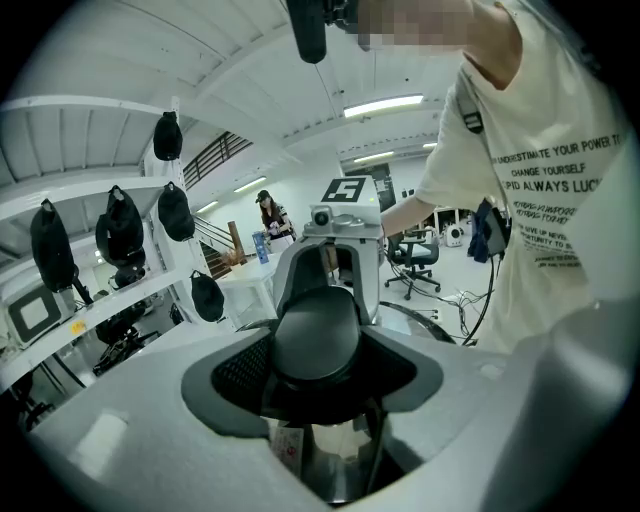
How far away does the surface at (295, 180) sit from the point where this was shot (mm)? Roughly 4101 mm.
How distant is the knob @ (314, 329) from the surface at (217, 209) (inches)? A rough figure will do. Roughly 234 in.
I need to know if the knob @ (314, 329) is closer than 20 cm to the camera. Yes.
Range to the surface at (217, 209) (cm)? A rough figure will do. Roughly 467 cm.
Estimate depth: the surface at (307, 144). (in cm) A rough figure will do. Roughly 319 cm.
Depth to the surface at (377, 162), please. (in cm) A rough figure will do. Roughly 447 cm.
